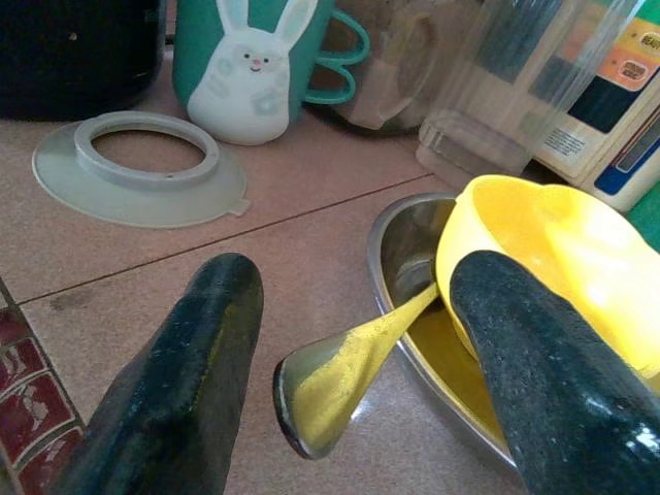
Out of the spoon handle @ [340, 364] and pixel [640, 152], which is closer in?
the spoon handle @ [340, 364]
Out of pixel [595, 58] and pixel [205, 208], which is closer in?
pixel [205, 208]
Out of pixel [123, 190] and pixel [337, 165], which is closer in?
pixel [123, 190]
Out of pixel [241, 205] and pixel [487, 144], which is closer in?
pixel [241, 205]
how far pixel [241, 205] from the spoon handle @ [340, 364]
4.9 inches
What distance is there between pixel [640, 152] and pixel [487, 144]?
4.8 inches
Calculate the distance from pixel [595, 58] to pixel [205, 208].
10.7 inches
